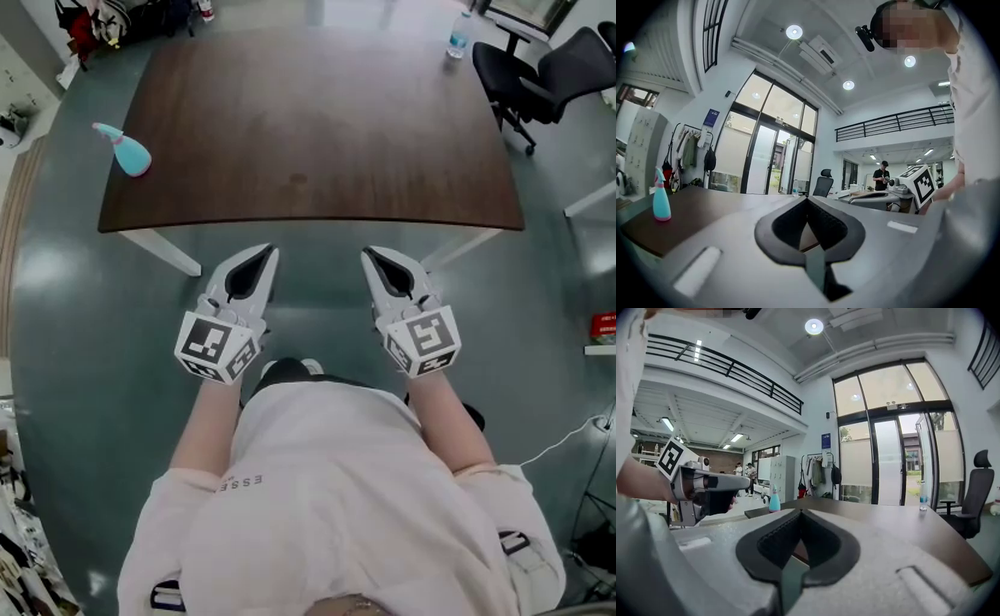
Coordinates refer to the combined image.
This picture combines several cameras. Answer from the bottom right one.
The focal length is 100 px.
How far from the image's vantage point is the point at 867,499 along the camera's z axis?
2.435m

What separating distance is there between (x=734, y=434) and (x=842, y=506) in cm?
454.2

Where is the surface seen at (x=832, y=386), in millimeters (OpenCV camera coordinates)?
(874, -2576, 2994)

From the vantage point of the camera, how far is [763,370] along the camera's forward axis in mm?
2197

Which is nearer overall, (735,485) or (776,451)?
(735,485)

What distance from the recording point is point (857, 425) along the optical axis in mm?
2687

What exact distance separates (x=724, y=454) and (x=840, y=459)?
6161 mm

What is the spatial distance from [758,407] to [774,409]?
17.05 inches

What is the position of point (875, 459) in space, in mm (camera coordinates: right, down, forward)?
(1711, -69, 2364)

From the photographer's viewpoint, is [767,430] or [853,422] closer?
[853,422]

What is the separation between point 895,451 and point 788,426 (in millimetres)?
2893

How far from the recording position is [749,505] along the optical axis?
10.756ft

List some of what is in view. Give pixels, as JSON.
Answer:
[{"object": "railed balcony", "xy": [721, 370]}]

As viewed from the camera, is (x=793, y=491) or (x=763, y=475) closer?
(x=793, y=491)

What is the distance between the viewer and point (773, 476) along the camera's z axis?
3.550 metres

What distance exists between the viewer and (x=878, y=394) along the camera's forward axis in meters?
2.280

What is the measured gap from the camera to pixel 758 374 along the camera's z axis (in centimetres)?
199.4

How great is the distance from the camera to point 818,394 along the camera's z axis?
3.176m
